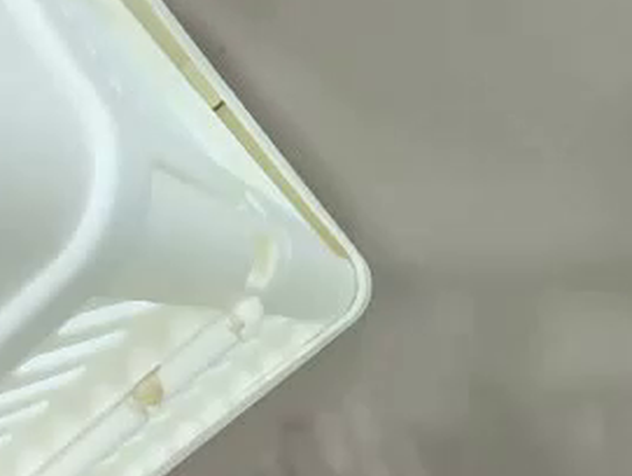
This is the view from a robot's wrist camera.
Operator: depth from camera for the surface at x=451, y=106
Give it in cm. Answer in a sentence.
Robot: Its depth is about 25.3 centimeters.
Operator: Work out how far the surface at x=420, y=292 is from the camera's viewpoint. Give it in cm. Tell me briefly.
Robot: Maybe 24.6 centimeters.
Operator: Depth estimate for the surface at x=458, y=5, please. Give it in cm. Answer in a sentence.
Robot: The camera is 25.7 centimeters from the surface at x=458, y=5.
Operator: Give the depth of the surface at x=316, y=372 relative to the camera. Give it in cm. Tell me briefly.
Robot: Somewhere near 24.4 centimeters.
